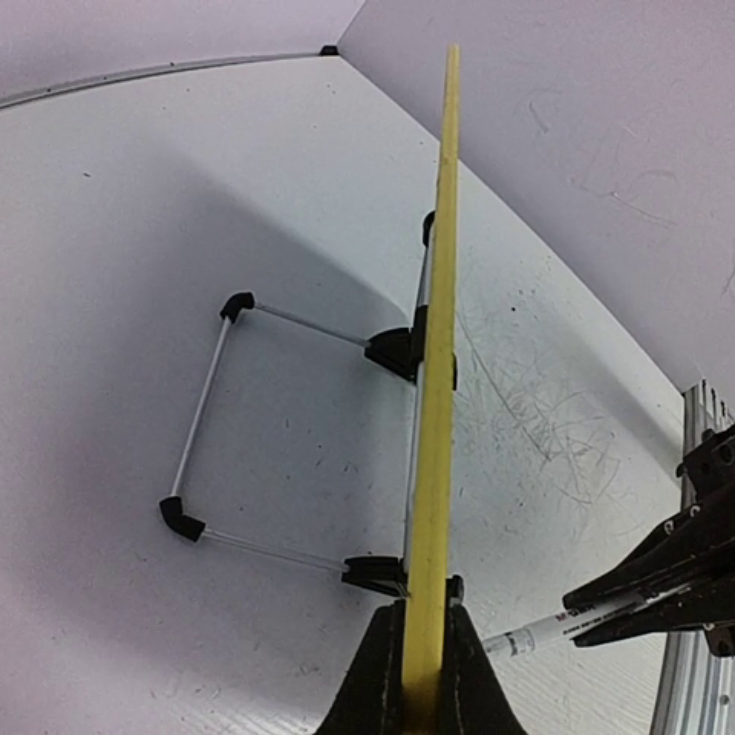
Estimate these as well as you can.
Considering only the white marker at [568, 623] and the yellow strip at [432, 490], is the white marker at [568, 623] in the foreground or the background?

the background

If the yellow strip at [432, 490] were put where the white marker at [568, 623] is and the white marker at [568, 623] where the yellow strip at [432, 490] is, would the white marker at [568, 623] be moving away from the camera?

no

